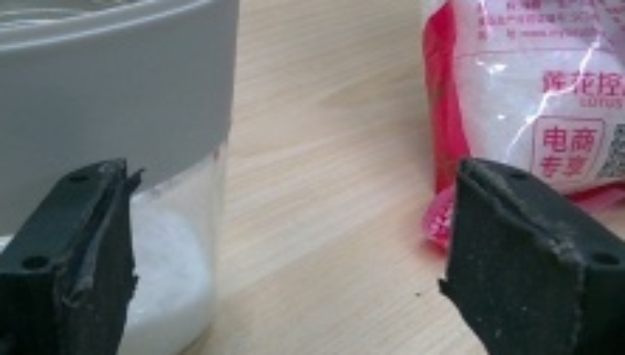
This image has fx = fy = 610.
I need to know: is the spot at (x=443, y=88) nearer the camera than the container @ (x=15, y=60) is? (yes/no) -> No
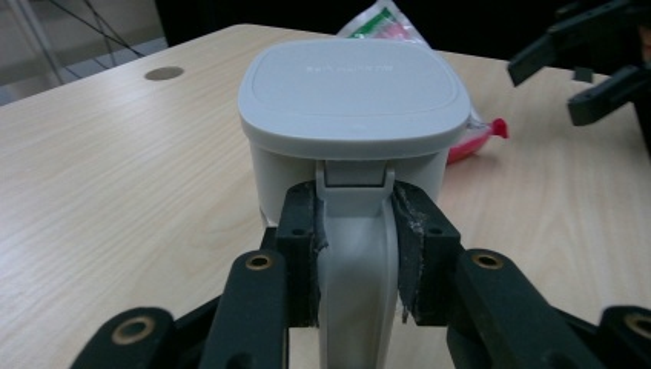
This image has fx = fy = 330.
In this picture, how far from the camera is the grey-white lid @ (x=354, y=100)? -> Around 0.090 m
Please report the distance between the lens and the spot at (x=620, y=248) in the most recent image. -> Around 0.207 m
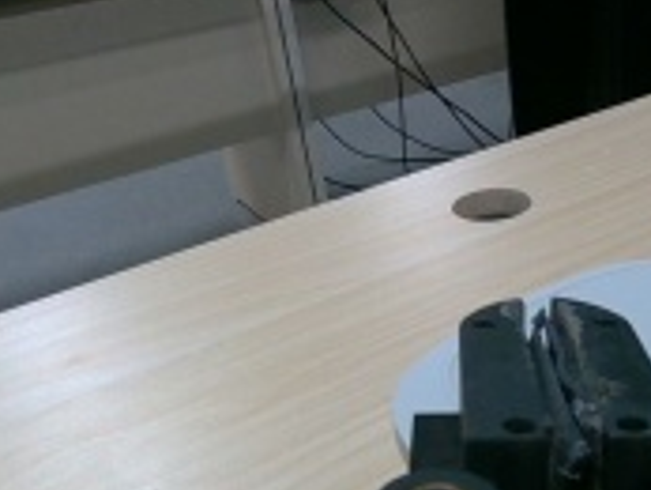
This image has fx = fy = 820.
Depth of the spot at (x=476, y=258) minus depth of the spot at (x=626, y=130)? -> Around -0.146 m
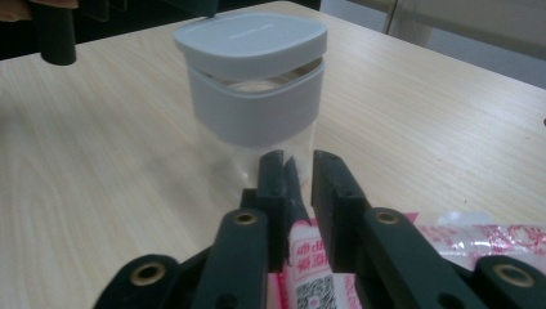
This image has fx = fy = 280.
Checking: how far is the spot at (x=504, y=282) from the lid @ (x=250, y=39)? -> Around 0.154 m
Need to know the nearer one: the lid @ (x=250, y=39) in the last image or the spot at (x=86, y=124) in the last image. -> The lid @ (x=250, y=39) in the last image
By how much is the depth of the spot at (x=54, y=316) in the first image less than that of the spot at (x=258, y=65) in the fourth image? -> 0.085 m
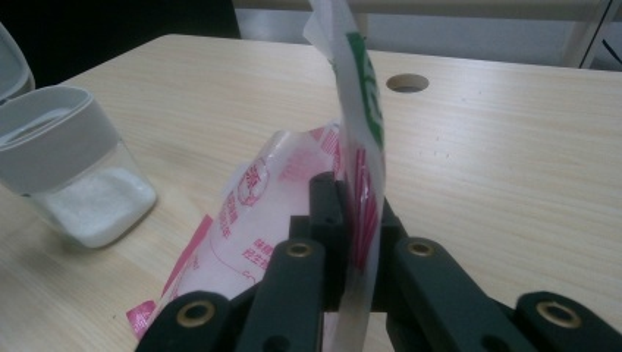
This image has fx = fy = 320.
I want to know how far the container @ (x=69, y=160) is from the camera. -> Around 0.208 m
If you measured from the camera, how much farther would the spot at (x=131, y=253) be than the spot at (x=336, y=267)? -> Around 0.170 m
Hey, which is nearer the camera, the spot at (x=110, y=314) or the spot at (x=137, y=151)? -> The spot at (x=110, y=314)
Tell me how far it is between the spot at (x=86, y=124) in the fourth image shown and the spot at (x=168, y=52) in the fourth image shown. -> Around 0.174 m
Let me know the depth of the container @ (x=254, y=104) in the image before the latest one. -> Around 0.142 m
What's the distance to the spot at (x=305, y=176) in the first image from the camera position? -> Around 0.239 m
